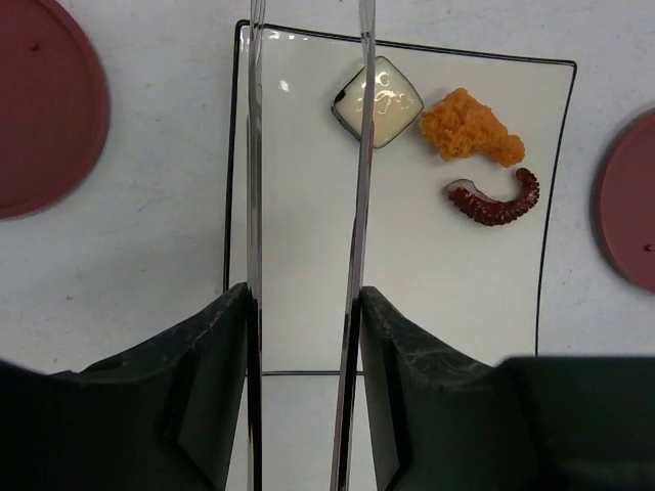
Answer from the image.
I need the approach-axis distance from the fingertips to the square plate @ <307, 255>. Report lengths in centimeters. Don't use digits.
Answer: eight centimetres
